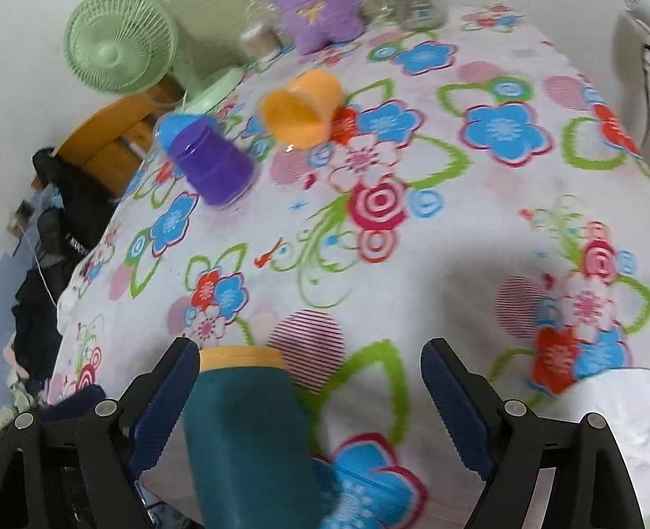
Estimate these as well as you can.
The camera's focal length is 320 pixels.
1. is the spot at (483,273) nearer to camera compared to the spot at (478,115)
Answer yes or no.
Yes
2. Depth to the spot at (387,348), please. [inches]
7.2 inches
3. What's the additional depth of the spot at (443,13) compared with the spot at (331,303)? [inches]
4.6 inches
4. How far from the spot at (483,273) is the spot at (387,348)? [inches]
2.9 inches
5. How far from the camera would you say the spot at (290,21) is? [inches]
16.1 inches
